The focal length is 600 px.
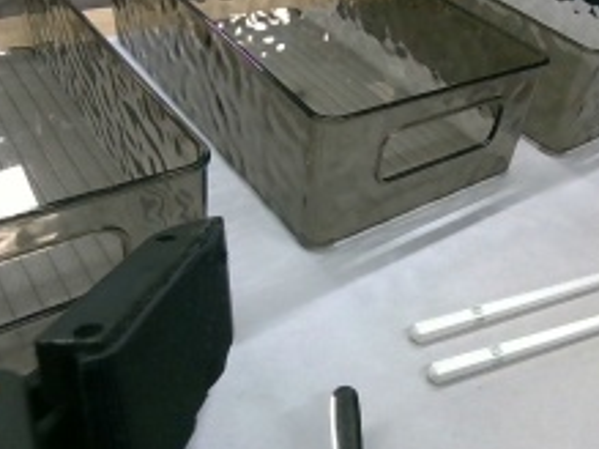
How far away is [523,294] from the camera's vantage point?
0.279 m

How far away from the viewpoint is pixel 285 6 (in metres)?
0.501

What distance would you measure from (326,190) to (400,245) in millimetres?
56

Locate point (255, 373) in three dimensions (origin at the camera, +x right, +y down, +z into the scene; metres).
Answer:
(-0.016, 0.059, 0.242)

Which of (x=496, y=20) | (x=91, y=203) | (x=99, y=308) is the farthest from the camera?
(x=496, y=20)

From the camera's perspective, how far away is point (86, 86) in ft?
1.076

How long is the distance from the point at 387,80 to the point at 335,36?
72 millimetres

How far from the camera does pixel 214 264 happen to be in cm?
9.1

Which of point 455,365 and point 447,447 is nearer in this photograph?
point 447,447

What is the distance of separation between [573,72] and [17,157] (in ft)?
1.019

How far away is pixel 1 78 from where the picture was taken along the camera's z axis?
1.282ft

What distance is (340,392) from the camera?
0.681 feet

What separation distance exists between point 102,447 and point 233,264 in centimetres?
22.0

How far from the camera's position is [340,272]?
285mm

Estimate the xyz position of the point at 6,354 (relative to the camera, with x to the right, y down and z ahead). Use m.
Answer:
(-0.097, 0.044, 0.223)

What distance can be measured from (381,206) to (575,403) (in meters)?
0.129

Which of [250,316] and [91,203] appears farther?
[250,316]

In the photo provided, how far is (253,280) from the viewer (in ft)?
0.915

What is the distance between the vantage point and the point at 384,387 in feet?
0.782

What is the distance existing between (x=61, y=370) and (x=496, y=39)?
0.322 m

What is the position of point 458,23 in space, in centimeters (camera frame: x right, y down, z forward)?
(9.8, -12.5, 35.3)

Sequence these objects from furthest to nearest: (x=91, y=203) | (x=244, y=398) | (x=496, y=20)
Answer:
(x=496, y=20), (x=244, y=398), (x=91, y=203)
